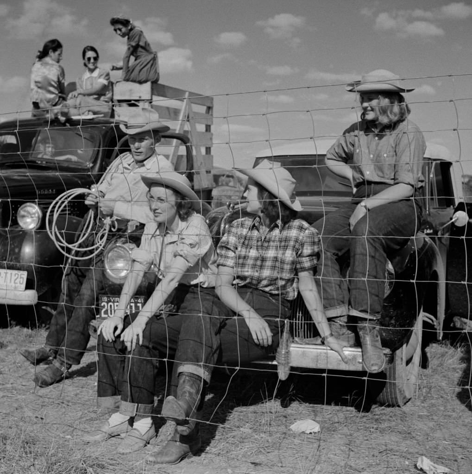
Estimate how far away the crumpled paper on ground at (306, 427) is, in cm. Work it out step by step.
Endpoints: (289, 426), (320, 426)
Physical span ≈ 18.2 cm
Apparent span = 320 − 289 = 31 px
Focal length ≈ 580 px
Depth = focal length × physical span ÷ apparent span = 580 × 18.2 ÷ 31 = 340.5 cm
